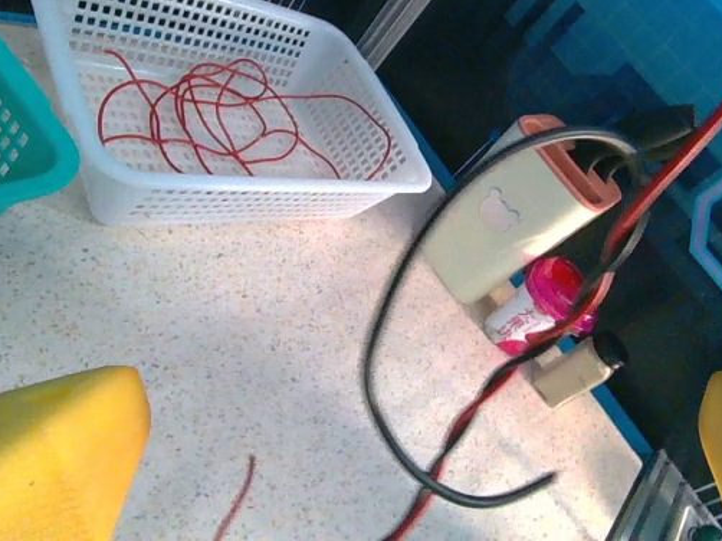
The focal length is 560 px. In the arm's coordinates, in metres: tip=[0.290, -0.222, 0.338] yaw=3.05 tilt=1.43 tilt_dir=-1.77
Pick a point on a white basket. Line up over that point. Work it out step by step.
White basket: pixel (213, 196)
Going straight down, the gripper lands: below the image
Gap right in the image: about -0.020 m
Gap up in the image: about 0.295 m
Image right, in the arm's axes = (cos(yaw), sin(yaw)) = (cos(3.05), sin(3.05)) = (-0.996, 0.091)
Image up, in the arm's axes = (-sin(yaw), cos(yaw)) = (-0.091, -0.996)
Move = gap right * image right + gap up * image up = -0.020 * (-0.996, 0.091) + 0.295 * (-0.091, -0.996) = (-0.007, -0.296) m
New position = tip + move = (0.290, -0.222) + (-0.007, -0.296) = (0.283, -0.518) m
Distance to move = sqrt((-0.007)^2 + (-0.296)^2) = 0.296 m
Lined up to begin with (within 0.02 m)? 0.296 >= 0.02, so no
